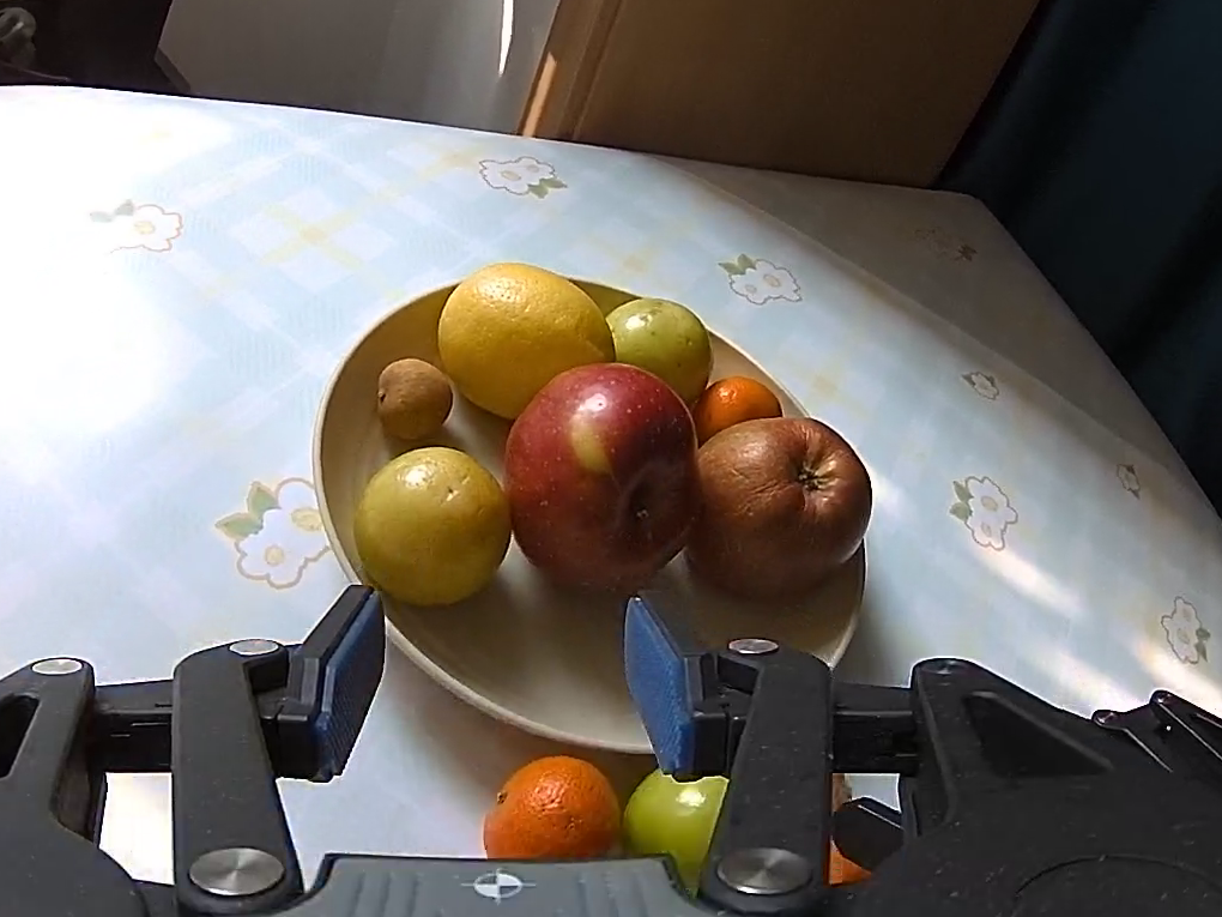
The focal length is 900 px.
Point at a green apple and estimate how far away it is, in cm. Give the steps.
Position in the image: (659, 333)
Edge pixels: (613, 311), (709, 370)
Size in pixels = √((709 - 613)² + (370 - 311)²) = 113 px
True size ≈ 4.3 cm
Distance = focal length × true size / size in pixels = 900 × 4.3 / 113 = 34.2 cm
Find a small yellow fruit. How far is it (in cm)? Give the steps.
Position in the image: (513, 327)
Edge pixels: (447, 373), (584, 292)
Size in pixels = √((584 - 447)² + (373 - 292)²) = 159 px
True size ≈ 5.5 cm
Distance = focal length × true size / size in pixels = 900 × 5.5 / 159 = 31.1 cm
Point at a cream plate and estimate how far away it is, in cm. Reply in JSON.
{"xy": [532, 652], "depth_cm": 27.1}
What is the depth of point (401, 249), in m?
0.393
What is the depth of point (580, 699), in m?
0.263
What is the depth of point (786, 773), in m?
0.074
